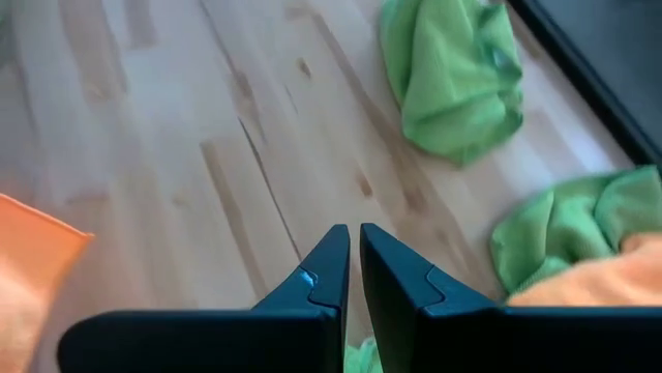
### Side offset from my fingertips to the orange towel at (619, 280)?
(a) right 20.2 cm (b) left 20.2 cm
a

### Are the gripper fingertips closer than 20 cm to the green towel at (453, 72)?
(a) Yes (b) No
b

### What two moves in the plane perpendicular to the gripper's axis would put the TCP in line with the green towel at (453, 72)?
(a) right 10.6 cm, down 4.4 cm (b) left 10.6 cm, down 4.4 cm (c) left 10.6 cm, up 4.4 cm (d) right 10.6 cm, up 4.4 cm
d

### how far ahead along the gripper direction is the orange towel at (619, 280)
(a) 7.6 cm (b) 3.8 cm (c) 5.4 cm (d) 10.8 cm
d

